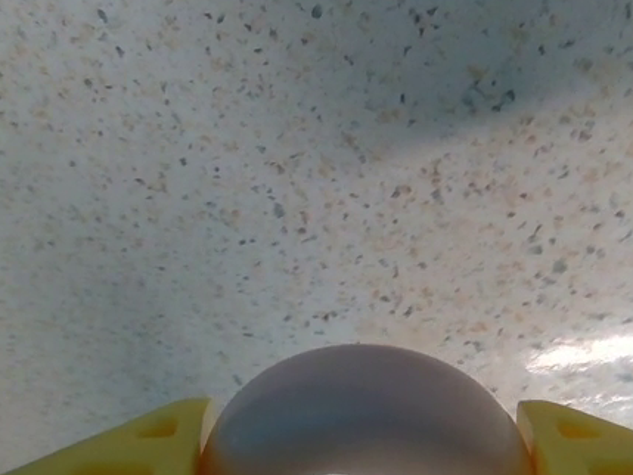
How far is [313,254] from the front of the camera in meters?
0.18

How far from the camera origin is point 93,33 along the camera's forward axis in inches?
7.61

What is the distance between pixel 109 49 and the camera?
0.631 feet

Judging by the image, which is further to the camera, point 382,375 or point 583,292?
point 583,292

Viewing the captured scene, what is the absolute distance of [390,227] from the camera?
0.539ft

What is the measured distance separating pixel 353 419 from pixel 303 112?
107mm

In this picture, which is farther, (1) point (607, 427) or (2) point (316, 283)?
(2) point (316, 283)

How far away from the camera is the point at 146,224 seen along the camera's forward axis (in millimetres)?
223

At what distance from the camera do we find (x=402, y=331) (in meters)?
0.18

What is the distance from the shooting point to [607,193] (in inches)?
5.04

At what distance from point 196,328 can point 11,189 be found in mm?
107

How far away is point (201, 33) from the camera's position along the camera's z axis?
17.0cm

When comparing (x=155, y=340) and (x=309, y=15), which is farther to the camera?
(x=155, y=340)

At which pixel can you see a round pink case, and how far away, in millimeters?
(368, 458), 72 millimeters

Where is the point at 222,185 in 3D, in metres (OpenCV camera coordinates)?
(-0.031, -0.017, 0.192)

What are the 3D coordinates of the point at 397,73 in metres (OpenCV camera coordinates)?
(0.020, -0.041, 0.143)

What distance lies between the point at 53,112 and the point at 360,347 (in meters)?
0.18

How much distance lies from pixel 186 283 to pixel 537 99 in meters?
0.15
